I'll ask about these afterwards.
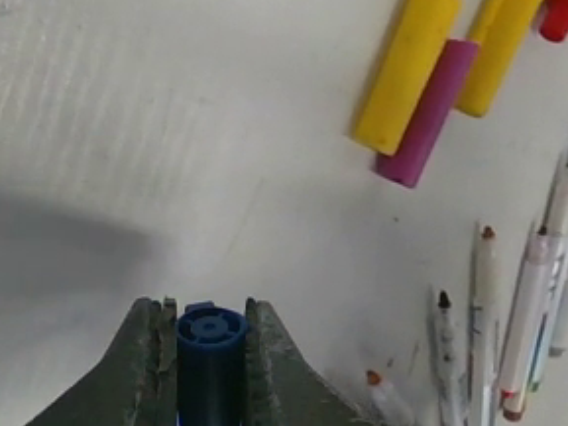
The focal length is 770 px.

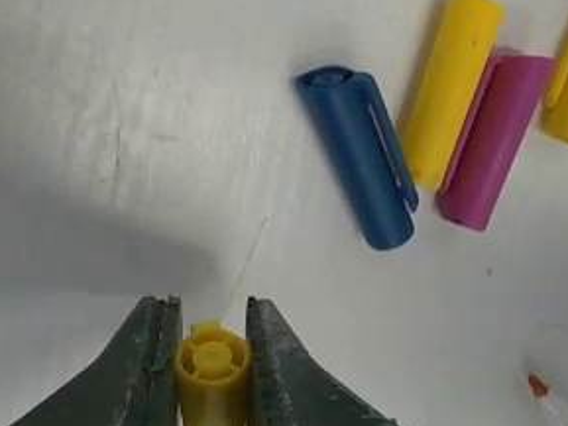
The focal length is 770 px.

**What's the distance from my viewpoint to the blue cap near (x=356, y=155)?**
16.0 cm.

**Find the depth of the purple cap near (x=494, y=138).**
17.5 cm.

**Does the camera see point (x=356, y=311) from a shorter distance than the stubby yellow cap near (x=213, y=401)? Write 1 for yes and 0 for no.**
0

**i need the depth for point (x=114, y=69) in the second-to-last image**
13.2 cm.

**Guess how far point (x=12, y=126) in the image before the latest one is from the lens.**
12.1 cm.

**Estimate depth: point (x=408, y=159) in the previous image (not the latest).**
20.3 cm.

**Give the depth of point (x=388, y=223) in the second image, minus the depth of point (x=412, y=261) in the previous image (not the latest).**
-7.8 cm.

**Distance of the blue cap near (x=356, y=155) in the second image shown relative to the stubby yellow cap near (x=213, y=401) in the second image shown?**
6.3 cm.

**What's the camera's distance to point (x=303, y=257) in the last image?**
17.0 cm.

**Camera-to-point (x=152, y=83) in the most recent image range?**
14.5 cm.

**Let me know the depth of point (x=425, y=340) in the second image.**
19.2 cm.

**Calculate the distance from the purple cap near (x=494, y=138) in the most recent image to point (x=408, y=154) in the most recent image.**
2.0 cm.

